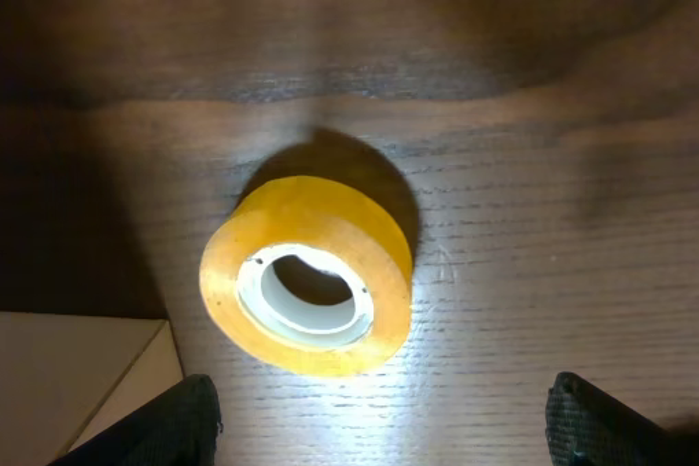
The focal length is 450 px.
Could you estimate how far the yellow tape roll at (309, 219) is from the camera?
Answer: 4.2 inches.
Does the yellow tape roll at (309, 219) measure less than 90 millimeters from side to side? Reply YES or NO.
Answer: YES.
